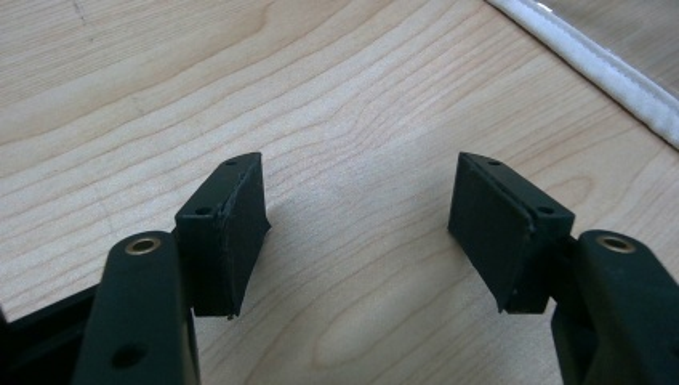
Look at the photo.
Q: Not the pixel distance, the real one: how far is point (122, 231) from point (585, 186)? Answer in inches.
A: 5.8 inches
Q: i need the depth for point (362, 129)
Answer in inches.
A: 4.8 inches
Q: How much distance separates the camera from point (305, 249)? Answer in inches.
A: 4.1 inches
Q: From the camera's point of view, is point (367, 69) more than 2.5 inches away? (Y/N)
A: Y
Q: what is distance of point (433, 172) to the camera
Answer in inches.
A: 4.6 inches
